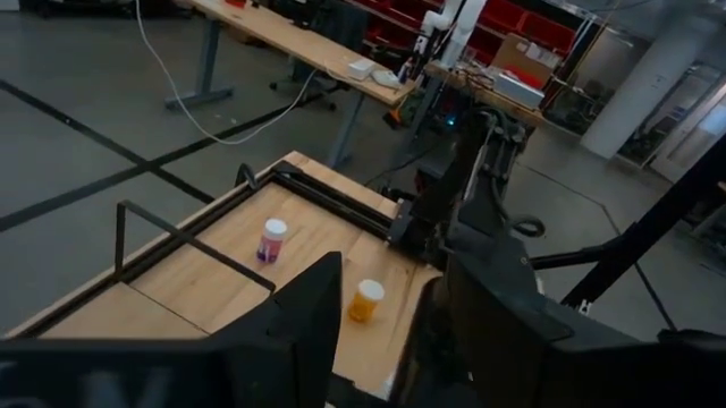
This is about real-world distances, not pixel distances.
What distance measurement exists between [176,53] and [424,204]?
356.4 centimetres

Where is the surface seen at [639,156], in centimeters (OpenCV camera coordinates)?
(400.4, -74.1, 532.0)

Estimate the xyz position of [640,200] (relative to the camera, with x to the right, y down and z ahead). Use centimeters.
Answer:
(373.0, -10.2, 493.6)

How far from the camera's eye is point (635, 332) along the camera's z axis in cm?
262.8

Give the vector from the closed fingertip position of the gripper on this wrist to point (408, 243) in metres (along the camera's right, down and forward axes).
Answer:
(0.089, 0.062, 0.733)

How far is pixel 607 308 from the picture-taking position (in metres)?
2.74

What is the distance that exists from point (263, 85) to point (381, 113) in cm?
134.8

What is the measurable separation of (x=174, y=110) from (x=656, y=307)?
4.12 meters

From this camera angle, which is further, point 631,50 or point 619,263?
point 631,50

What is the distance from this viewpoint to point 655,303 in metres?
3.09

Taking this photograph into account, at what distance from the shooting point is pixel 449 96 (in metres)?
3.04

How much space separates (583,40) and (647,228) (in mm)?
4479

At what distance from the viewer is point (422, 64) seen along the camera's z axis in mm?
2325

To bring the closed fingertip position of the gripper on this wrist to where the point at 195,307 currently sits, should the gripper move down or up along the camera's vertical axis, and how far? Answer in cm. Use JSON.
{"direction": "down", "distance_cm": 13.0}

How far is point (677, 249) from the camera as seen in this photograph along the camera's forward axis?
4360 mm

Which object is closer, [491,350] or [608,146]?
[491,350]

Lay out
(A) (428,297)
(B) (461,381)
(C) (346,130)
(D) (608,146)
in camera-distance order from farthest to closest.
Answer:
(D) (608,146), (C) (346,130), (A) (428,297), (B) (461,381)

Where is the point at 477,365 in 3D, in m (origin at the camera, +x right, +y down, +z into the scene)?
(0.026, 0.037, 0.086)

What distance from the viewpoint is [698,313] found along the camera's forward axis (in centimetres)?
318.9

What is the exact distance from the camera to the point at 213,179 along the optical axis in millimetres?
2169

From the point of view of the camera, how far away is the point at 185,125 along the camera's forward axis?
2.52 m

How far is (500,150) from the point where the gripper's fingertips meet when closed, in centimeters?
37.1

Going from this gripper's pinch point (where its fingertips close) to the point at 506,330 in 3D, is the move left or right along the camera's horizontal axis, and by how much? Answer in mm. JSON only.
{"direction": "right", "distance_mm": 17}

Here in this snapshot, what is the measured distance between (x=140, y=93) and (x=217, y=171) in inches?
40.14

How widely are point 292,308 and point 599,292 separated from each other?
0.86 metres

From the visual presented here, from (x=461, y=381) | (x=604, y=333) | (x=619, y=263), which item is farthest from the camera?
(x=619, y=263)

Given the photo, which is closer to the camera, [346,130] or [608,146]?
[346,130]
